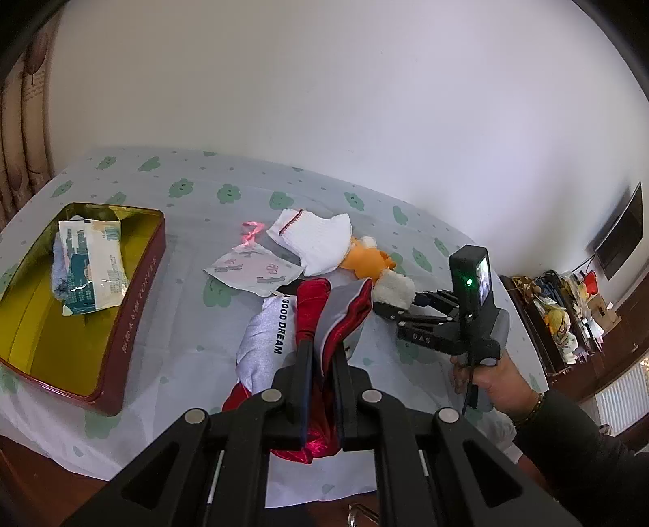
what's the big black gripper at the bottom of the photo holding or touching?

red and grey fabric

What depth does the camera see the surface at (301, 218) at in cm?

32.9

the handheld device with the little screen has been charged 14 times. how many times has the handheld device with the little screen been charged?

it has been charged 14 times.

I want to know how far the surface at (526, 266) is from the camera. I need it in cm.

87.9

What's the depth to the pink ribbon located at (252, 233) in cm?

34.8

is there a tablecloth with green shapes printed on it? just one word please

yes

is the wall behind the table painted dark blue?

no, the wall is white.

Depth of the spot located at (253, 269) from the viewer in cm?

29.7

